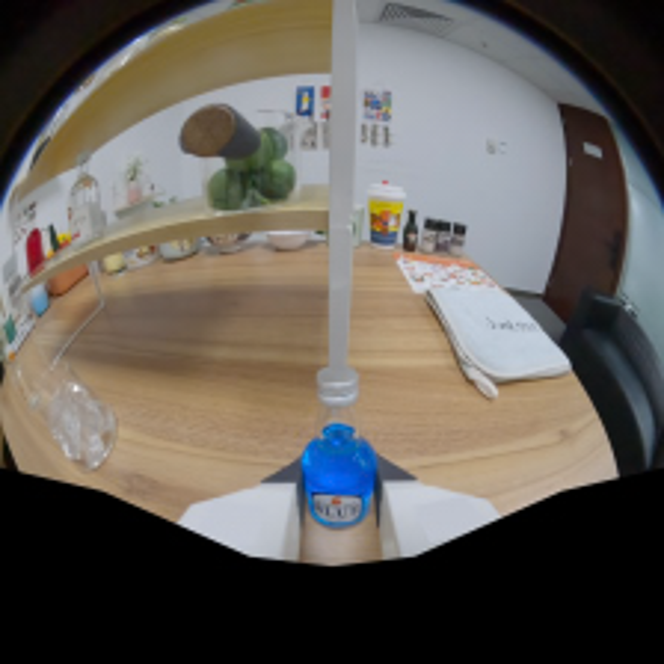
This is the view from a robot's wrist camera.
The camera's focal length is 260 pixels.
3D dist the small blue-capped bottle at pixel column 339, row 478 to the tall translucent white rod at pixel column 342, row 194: 0.12 m.
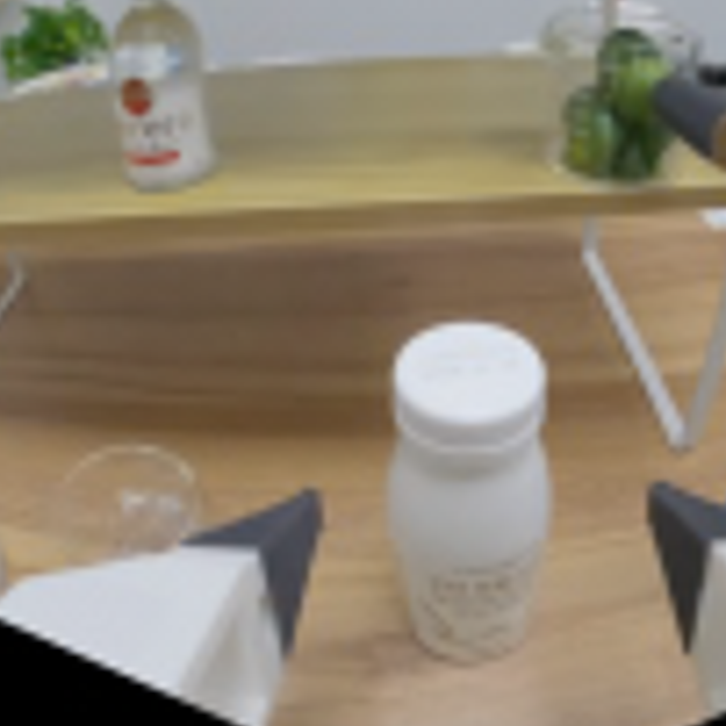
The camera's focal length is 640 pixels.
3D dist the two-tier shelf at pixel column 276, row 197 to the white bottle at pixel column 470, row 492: 0.13 m.
